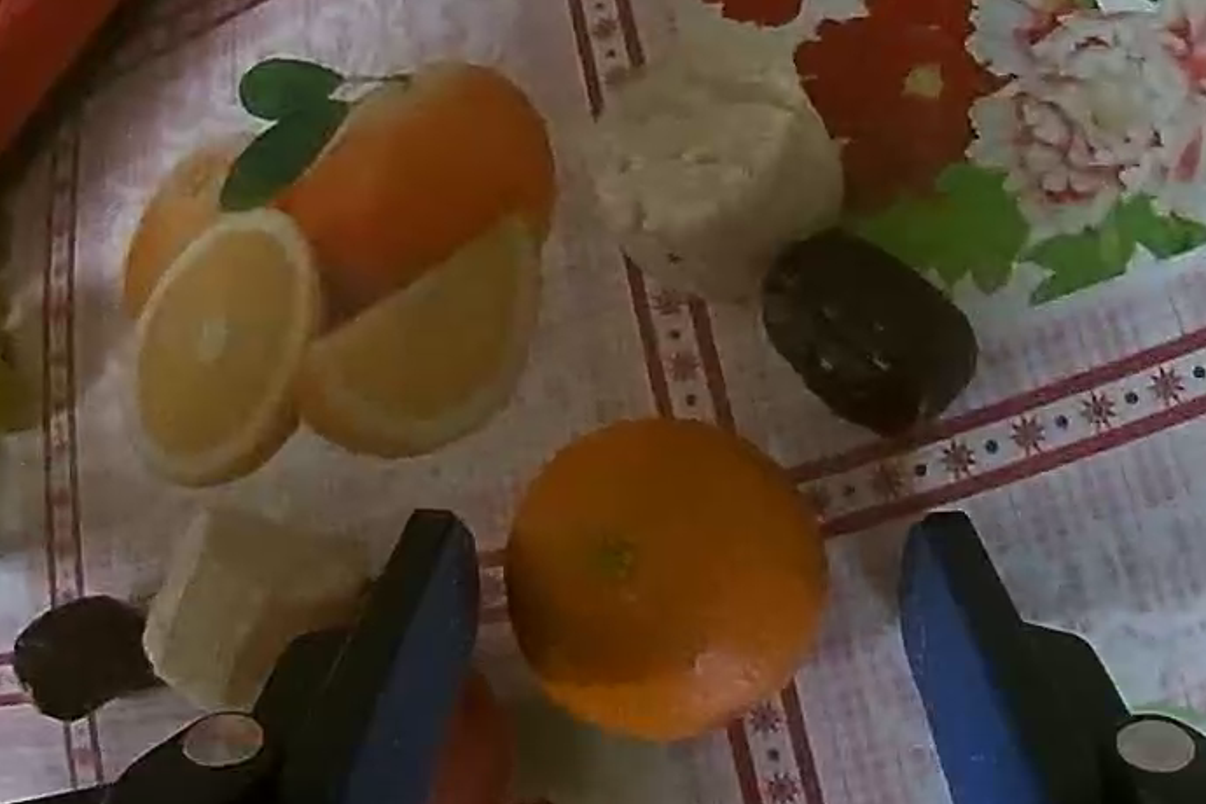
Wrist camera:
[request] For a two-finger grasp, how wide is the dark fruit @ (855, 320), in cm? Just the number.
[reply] 1.8
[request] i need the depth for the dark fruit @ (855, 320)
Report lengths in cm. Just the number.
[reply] 12.2
